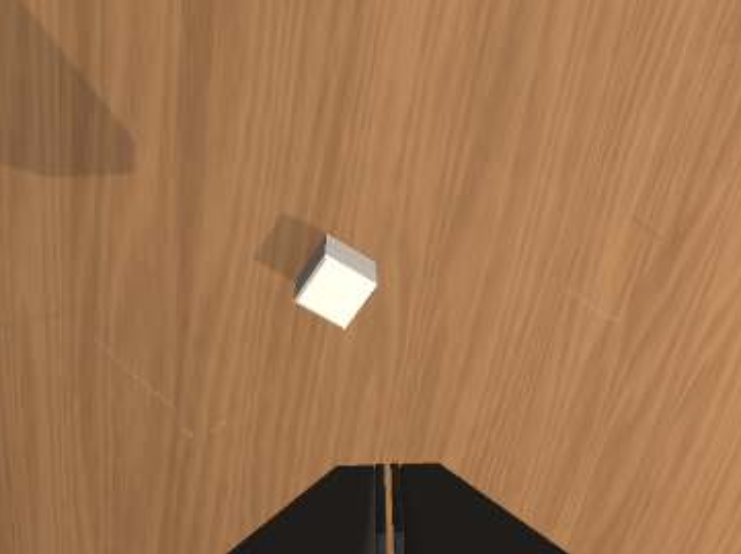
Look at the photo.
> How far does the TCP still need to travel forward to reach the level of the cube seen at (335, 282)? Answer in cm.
6.5
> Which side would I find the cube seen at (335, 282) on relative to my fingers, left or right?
left
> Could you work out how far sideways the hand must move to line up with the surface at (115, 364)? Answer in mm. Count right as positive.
-83
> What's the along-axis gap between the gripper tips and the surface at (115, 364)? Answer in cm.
8.6
